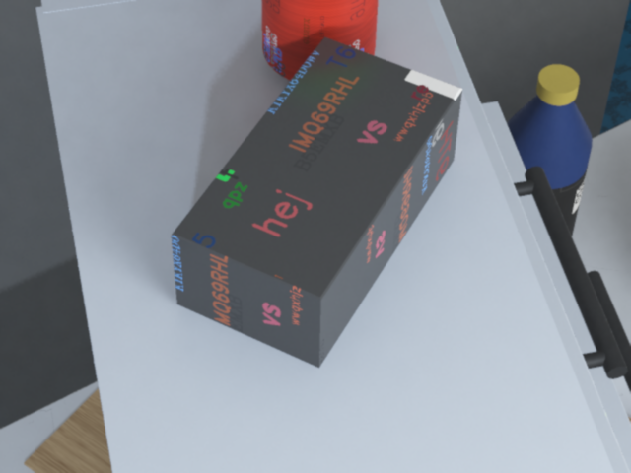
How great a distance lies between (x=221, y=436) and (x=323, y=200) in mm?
114

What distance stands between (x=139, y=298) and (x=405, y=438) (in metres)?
0.14

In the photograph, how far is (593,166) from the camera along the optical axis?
1386 mm

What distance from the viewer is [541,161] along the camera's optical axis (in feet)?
3.88

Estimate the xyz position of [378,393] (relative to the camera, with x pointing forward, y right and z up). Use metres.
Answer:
(0.705, 0.028, -0.070)

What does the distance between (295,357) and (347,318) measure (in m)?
0.03

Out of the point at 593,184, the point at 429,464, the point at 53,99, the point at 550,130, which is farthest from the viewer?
the point at 593,184

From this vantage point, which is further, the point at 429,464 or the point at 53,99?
the point at 53,99

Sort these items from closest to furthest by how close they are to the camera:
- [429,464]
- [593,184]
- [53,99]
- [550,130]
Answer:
[429,464]
[53,99]
[550,130]
[593,184]

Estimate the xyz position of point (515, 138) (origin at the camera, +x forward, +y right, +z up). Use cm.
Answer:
(119.2, 15.1, 7.4)

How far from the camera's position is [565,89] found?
1.15 m

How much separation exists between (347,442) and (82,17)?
0.30m

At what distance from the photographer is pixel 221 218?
2.298ft

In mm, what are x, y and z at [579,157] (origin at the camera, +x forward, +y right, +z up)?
(1188, 199, 60)

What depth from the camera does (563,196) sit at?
1.21 metres

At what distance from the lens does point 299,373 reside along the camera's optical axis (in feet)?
2.33

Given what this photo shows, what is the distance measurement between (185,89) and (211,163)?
54 millimetres

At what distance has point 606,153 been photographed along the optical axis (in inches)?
54.96

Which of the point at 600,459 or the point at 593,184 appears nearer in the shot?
the point at 600,459

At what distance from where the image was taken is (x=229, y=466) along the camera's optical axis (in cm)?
68.0

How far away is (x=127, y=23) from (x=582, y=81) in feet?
3.54

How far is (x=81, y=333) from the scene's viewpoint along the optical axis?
1640 millimetres
